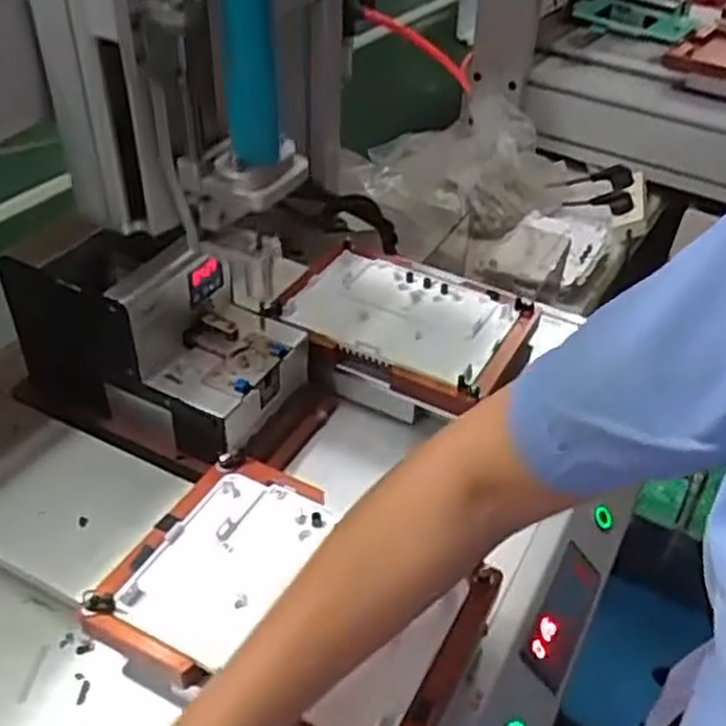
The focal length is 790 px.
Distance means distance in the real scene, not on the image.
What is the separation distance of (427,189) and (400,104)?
0.974ft

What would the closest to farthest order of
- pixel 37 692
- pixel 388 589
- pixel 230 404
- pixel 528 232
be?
pixel 388 589, pixel 37 692, pixel 230 404, pixel 528 232

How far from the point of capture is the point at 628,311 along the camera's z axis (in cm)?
32.9

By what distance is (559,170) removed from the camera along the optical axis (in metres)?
1.233

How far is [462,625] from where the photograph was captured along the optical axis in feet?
1.552

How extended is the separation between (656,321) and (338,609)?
7.98 inches

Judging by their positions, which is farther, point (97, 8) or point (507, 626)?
point (507, 626)

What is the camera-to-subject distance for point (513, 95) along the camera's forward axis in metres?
1.249

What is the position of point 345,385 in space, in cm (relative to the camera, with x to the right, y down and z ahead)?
(-1.5, 2.1, 69.1)

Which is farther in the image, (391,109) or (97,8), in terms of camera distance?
(391,109)

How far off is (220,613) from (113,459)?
0.628ft

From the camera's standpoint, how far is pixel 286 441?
670 mm

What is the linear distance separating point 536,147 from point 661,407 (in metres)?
0.991

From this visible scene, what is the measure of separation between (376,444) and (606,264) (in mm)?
594

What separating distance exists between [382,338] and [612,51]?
2.889ft

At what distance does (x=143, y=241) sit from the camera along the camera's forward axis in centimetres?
58.6

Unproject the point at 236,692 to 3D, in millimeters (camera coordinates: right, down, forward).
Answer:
(-59, 155, 365)

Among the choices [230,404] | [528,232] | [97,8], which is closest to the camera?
[97,8]

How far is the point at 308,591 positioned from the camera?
1.270 ft

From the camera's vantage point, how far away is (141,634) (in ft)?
1.512

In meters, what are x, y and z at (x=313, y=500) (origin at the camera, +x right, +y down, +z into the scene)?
(-0.034, 0.095, 0.539)

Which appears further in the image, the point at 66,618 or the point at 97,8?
the point at 66,618

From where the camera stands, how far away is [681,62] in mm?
1229
